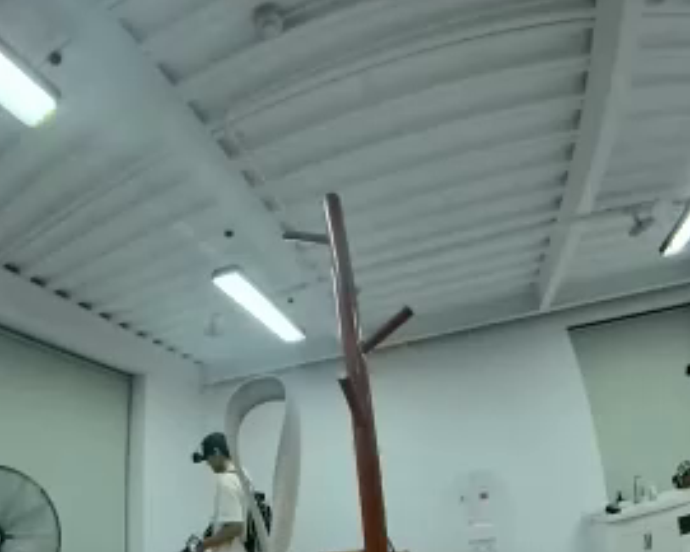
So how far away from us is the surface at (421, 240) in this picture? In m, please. 4.03 meters.
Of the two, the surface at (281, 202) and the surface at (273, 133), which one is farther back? The surface at (281, 202).
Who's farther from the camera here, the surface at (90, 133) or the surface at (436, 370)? The surface at (436, 370).
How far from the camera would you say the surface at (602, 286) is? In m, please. 4.90 meters.
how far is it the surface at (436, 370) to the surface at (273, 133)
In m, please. 3.84 meters.
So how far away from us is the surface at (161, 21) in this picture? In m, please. 1.85 meters.
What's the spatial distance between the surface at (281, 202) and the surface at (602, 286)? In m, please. 4.32 meters.
